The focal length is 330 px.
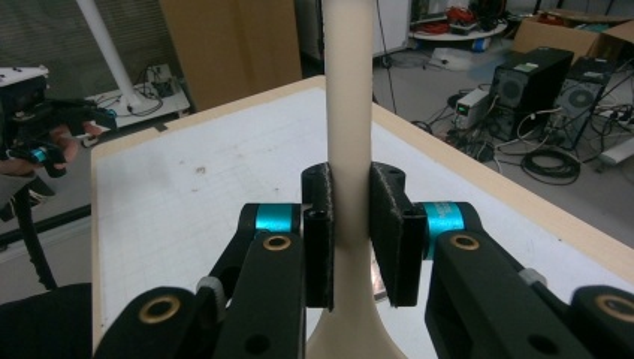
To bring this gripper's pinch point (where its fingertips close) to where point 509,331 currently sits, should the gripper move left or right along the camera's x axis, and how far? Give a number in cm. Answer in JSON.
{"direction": "right", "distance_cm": 1.8}

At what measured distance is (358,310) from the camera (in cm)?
12.2

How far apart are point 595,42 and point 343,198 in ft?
8.15

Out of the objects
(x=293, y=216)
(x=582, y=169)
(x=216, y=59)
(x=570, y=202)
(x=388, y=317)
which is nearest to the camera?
(x=293, y=216)

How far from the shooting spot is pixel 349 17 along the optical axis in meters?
0.09

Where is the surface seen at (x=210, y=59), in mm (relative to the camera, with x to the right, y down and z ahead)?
(-641, -721, 1948)

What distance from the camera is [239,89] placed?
6.931 ft

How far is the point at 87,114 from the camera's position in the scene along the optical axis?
47.8cm

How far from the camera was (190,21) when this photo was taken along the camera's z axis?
1.80 m

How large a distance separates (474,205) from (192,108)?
2.07 m

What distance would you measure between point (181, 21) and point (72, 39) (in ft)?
3.50

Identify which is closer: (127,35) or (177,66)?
(127,35)

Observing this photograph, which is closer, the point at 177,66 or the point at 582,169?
the point at 582,169

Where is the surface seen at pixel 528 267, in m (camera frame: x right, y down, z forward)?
(0.238, 0.099, 0.363)

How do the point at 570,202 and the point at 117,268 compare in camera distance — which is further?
the point at 570,202

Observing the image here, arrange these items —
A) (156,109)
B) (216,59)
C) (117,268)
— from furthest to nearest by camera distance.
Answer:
(156,109), (216,59), (117,268)

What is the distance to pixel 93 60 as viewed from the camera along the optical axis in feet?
7.77

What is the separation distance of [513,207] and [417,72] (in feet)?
7.18

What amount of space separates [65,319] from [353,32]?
0.58 meters

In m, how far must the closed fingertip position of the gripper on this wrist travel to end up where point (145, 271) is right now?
0.39

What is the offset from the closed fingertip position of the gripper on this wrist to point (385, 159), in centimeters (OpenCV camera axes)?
(10.6, -4.0, 43.4)

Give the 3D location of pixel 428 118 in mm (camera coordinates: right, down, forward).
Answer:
(648, -349, 1886)

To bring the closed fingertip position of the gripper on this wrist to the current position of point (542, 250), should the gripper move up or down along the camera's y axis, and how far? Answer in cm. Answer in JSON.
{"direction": "down", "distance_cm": 7.7}

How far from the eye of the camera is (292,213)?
0.08 meters

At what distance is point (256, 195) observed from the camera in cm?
50.4

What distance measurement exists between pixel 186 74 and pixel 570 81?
77.69 inches

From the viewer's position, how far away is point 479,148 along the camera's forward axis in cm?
156.2
